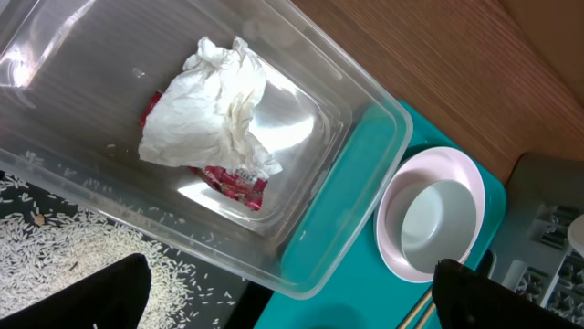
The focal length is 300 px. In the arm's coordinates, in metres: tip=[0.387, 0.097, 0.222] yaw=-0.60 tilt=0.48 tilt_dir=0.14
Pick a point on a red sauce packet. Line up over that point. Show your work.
Red sauce packet: pixel (240, 186)
Going straight down, the gripper lands at: (217, 174)
Gap right in the picture ≈ 0.021 m
Gap up in the picture ≈ -0.013 m
Picture right, in the arm's axes = (cos(yaw), sin(yaw)) = (cos(-0.60), sin(-0.60)) = (0.825, -0.565)
Picture up, in the arm's axes = (-sin(yaw), cos(yaw)) = (0.565, 0.825)
Move = gap right × picture right + gap up × picture up = 0.021 × (0.825, -0.565) + (-0.013) × (0.565, 0.825) = (0.010, -0.023) m
Target = tip + move = (0.387, 0.097) + (0.010, -0.023) = (0.397, 0.074) m
Distance to move = √(0.010² + (-0.023)²) = 0.025 m
Lined up to begin with (within 0.02 m)? 0.025 ≥ 0.02, so no
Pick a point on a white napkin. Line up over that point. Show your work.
White napkin: pixel (197, 135)
Going straight down, the gripper lands at: (217, 174)
Gap right in the picture ≈ -0.017 m
Gap up in the picture ≈ 0.035 m
Picture right, in the arm's axes = (cos(yaw), sin(yaw)) = (cos(-0.60), sin(-0.60)) = (0.825, -0.565)
Picture up, in the arm's axes = (-sin(yaw), cos(yaw)) = (0.565, 0.825)
Move = gap right × picture right + gap up × picture up = -0.017 × (0.825, -0.565) + 0.035 × (0.565, 0.825) = (0.006, 0.038) m
Target = tip + move = (0.387, 0.097) + (0.006, 0.038) = (0.393, 0.135) m
Distance to move = √(0.006² + 0.038²) = 0.038 m
Lined up to begin with (within 0.02 m)? 0.038 ≥ 0.02, so no
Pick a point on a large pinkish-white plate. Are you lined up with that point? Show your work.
Large pinkish-white plate: pixel (441, 164)
Going straight down, the gripper lands at: (217, 174)
Gap right in the picture ≈ 0.295 m
Gap up in the picture ≈ -0.006 m (measured parallel to the ground, though from here the point appears above the landing spot)
Picture right, in the arm's axes = (cos(yaw), sin(yaw)) = (cos(-0.60), sin(-0.60)) = (0.825, -0.565)
Picture up, in the arm's axes = (-sin(yaw), cos(yaw)) = (0.565, 0.825)
Move = gap right × picture right + gap up × picture up = 0.295 × (0.825, -0.565) + (-0.006) × (0.565, 0.825) = (0.240, -0.172) m
Target = tip + move = (0.387, 0.097) + (0.240, -0.172) = (0.627, -0.075) m
Distance to move = √(0.240² + (-0.172)²) = 0.295 m
Lined up (within 0.02 m)? 0.295 ≥ 0.02, so no
